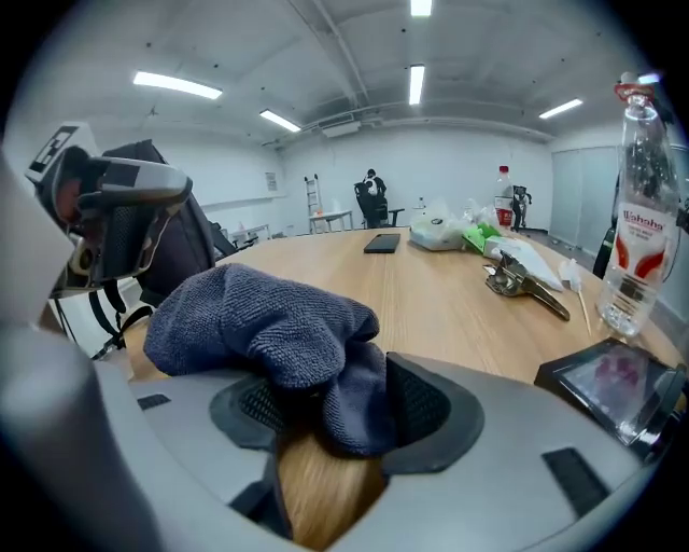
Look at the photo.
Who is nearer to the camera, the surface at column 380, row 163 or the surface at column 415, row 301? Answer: surface at column 415, row 301
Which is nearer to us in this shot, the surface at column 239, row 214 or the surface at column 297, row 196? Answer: surface at column 239, row 214
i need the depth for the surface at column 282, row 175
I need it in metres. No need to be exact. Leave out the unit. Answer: 4.7
